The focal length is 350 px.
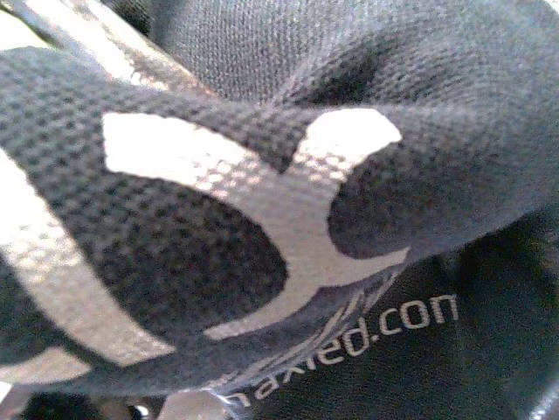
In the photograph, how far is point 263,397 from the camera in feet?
0.29

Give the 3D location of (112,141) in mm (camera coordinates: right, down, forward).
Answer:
(-19, -7, 40)

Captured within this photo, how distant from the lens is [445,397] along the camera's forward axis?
84 millimetres

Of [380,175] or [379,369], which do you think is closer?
[380,175]

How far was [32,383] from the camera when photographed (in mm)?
49

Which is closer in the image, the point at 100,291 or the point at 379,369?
the point at 100,291

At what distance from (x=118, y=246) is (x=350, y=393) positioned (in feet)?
0.22

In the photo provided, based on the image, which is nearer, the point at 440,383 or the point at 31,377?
the point at 31,377

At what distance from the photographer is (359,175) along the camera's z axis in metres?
0.05

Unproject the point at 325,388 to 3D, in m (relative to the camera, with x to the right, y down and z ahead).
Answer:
(0.012, 0.046, 0.087)

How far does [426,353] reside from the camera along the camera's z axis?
3.32 inches

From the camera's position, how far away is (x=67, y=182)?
50 millimetres

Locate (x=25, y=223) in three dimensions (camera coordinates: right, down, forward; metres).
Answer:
(-0.034, 0.003, 0.047)

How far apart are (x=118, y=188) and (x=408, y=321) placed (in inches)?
2.92

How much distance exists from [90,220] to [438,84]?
0.180 ft

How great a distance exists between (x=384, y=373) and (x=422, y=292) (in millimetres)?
22

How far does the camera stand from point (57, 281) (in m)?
0.05

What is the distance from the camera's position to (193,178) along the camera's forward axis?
4.1 centimetres

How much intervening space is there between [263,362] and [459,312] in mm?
52

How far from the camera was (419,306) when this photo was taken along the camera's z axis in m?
0.09
